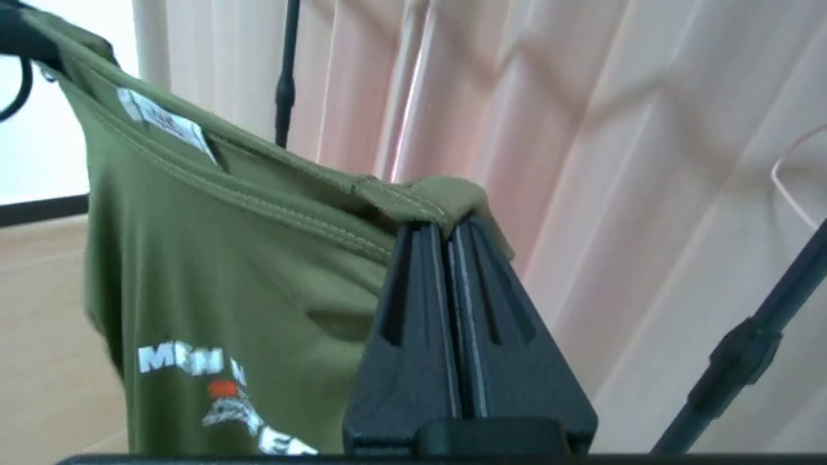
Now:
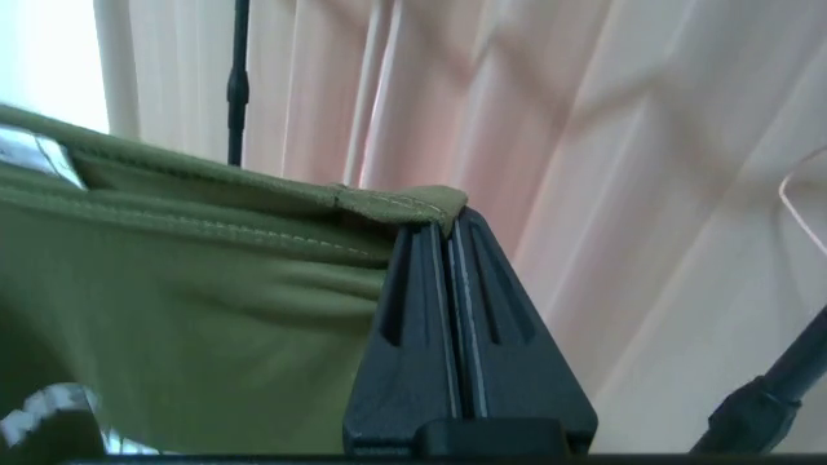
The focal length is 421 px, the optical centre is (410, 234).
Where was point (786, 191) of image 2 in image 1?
[777, 175]
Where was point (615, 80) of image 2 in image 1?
[627, 81]
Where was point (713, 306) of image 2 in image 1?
[717, 281]
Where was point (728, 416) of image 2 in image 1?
[725, 352]
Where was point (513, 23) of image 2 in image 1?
[536, 32]
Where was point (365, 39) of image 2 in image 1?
[398, 47]
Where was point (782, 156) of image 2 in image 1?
[773, 145]
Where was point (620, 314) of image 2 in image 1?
[633, 291]
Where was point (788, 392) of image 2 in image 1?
[773, 326]
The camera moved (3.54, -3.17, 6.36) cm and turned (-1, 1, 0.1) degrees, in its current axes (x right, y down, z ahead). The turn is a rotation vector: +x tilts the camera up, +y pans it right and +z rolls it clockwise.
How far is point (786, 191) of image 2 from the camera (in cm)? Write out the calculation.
In image 1: (777, 175)
Lens distortion: small
Without the rotation = (777, 175) rotated by (1, -1, -0.1) degrees = (765, 168)
Disparity in y = 168 - 191 = -23 px
Pixels from centre = 168 - 234 = -66 px
Depth = (focal length · move down - pixels from centre · move ahead) / disparity = (421 · (-3.17) - (-66) · 6.36) / (-23) = (-1334.57 - (-419.76)) / (-23) = -914.81 / (-23) = 39.8 cm
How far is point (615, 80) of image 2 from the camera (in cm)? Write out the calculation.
In image 1: (627, 81)
Lens distortion: small
Without the rotation = (627, 81) rotated by (1, -1, -0.1) degrees = (619, 74)
Disparity in y = 74 - 80 = -6 px, too small to triangulate
Estimated depth ≈ 45.3 cm
